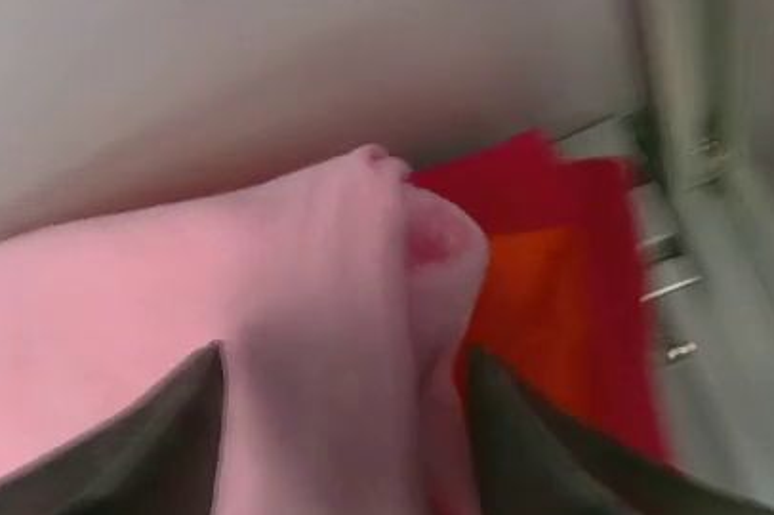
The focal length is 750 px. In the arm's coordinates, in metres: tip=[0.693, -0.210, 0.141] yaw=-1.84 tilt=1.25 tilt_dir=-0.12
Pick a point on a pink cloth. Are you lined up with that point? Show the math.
Pink cloth: pixel (330, 273)
Going straight down, the gripper lands at: (358, 375)
Offset right in the picture: about -0.005 m
Offset up in the picture: about 0.021 m
Picture right, in the arm's axes = (cos(yaw), sin(yaw)) = (cos(-1.84), sin(-1.84)) = (-0.266, -0.964)
Picture up, in the arm's axes = (-sin(yaw), cos(yaw)) = (0.964, -0.266)
Move = offset right * picture right + offset up * picture up = -0.005 * (-0.266, -0.964) + 0.021 * (0.964, -0.266) = (0.022, -0.001) m
New position = tip + move = (0.693, -0.210) + (0.022, -0.001) = (0.715, -0.211) m
Distance to move = sqrt(0.022^2 + (-0.001)^2) = 0.022 m
Lined up (within 0.02 m)? 0.022 >= 0.02, so no
